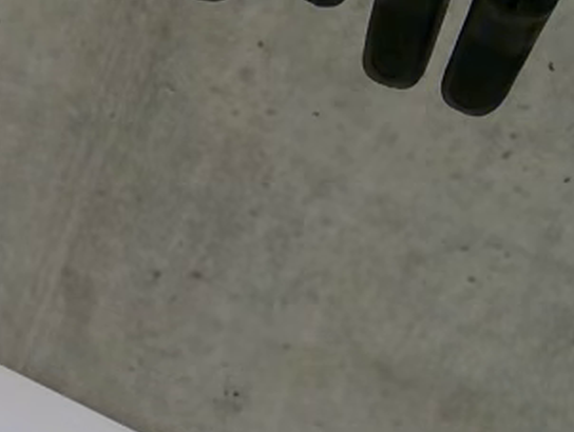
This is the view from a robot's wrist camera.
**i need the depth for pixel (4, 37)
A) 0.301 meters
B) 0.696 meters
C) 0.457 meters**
B

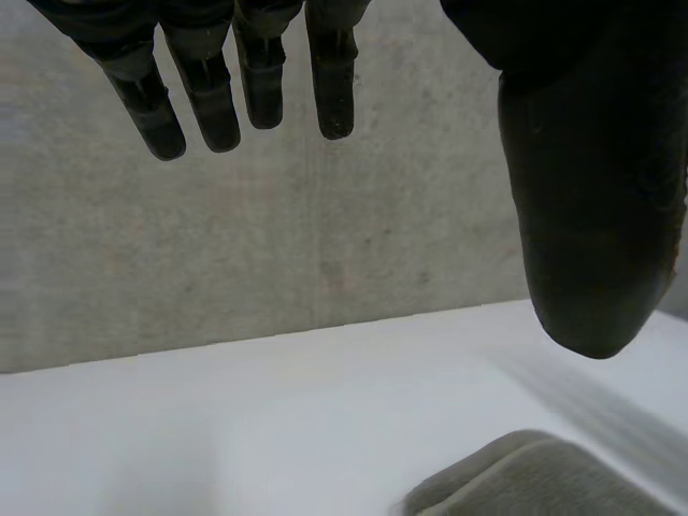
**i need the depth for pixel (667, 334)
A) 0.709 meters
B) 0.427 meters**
A

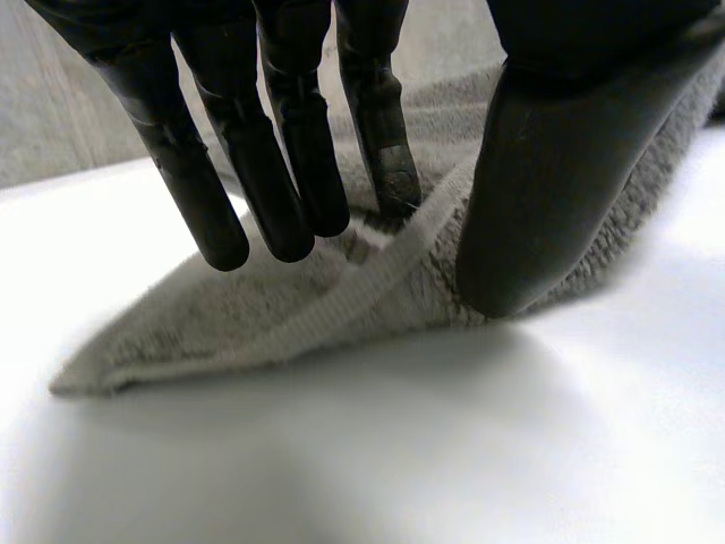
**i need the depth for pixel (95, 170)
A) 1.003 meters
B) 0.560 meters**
B

